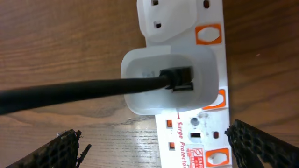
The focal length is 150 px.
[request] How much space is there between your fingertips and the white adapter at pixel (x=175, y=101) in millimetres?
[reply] Around 30 mm, I'd say.
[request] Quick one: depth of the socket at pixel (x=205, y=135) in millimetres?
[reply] Around 132 mm.
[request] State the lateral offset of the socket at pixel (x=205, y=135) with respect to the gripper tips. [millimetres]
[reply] Close to 50 mm right.
